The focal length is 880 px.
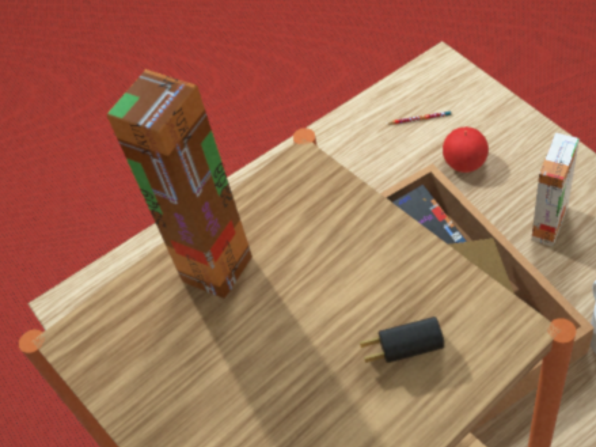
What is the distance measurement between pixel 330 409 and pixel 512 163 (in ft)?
3.41

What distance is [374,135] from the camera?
1.65m

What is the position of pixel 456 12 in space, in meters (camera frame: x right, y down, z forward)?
(0.522, -0.692, 2.849)

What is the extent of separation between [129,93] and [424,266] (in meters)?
0.27

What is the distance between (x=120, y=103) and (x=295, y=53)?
7.650 feet

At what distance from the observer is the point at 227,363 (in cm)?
65.5

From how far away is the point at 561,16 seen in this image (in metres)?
2.77

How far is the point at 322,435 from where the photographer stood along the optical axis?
0.61 metres

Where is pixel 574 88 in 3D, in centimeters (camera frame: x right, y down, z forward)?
(82.9, -40.3, 257.7)

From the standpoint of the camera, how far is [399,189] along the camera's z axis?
4.824ft

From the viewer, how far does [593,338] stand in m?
1.30

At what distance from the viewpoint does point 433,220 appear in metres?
1.41

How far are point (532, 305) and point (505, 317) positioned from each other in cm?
77.4

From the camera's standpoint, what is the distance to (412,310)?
0.66 metres

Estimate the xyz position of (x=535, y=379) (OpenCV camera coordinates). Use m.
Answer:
(0.350, 0.230, 1.276)

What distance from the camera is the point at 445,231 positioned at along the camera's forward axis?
140.3 cm
